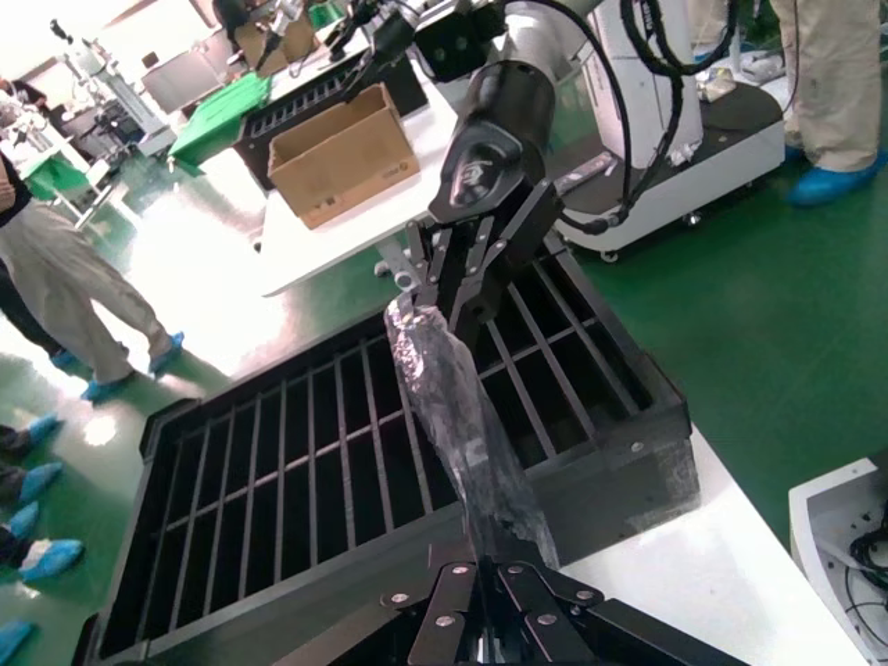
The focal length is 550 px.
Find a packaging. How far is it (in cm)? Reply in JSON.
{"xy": [340, 158], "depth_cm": 120.0}
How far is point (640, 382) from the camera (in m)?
0.440
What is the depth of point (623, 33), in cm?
141.0
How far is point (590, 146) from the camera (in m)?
1.885
